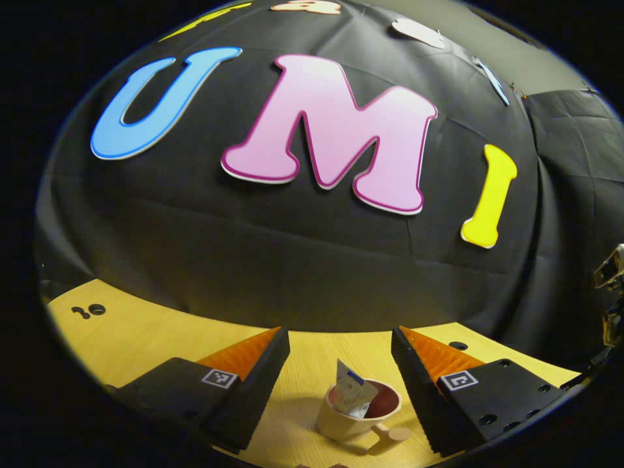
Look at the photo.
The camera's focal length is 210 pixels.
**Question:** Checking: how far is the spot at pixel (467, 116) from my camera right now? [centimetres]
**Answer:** 34.1

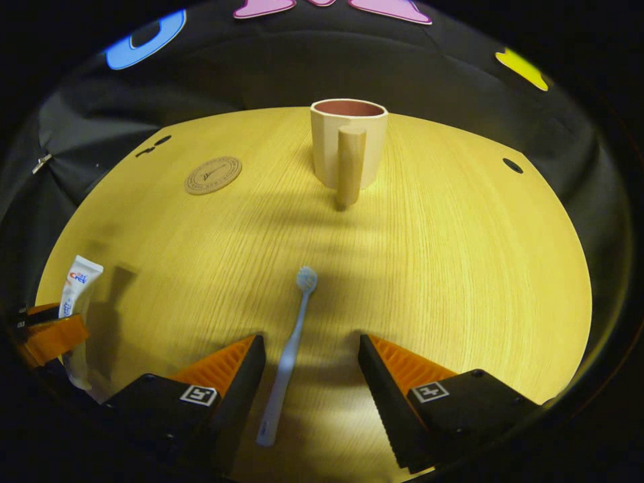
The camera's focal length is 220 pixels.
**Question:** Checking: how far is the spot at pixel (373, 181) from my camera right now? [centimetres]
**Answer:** 25.0

